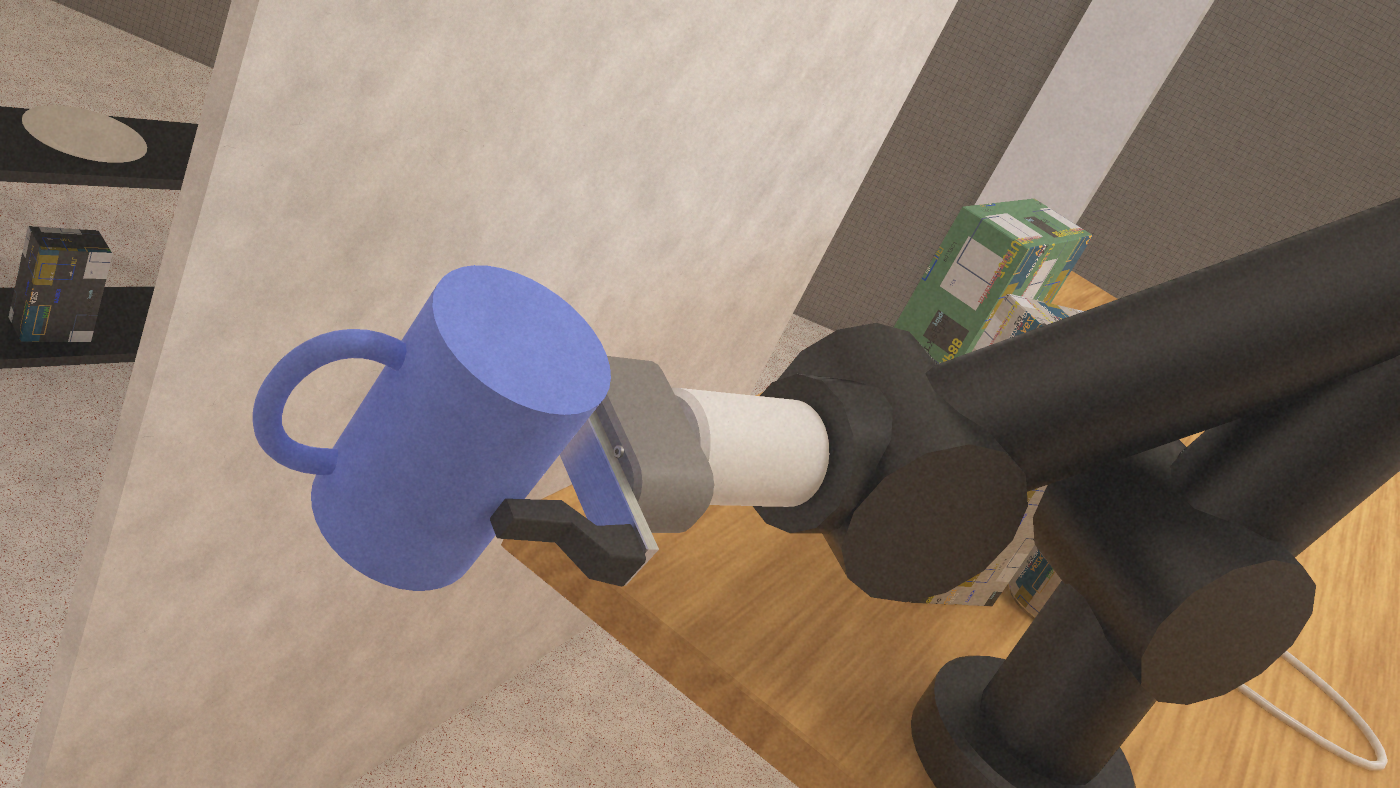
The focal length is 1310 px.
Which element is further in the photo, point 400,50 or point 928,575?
point 400,50

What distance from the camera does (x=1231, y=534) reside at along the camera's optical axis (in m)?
0.617

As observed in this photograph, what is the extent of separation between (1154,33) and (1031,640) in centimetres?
261.4

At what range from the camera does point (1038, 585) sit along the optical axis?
0.891 metres

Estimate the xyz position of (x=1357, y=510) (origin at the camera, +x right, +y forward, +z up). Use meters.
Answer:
(0.703, 1.398, -0.125)

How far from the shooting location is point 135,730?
3.653ft

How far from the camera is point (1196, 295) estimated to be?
1.989ft

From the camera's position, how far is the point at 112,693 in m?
1.051

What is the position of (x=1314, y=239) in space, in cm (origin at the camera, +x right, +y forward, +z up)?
(28.5, 60.8, 7.2)

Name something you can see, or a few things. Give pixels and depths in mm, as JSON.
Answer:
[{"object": "mug", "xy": [442, 423], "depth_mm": 439}]

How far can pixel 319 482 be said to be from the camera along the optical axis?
1.604 feet

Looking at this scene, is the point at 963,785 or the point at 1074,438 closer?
the point at 1074,438

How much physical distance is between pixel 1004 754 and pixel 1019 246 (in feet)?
1.277

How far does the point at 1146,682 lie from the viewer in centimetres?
63.0

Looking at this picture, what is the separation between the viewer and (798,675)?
2.406 feet

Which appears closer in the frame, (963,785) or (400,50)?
(963,785)

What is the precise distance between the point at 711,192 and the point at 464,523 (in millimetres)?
1016

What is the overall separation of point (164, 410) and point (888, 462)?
54.8 centimetres
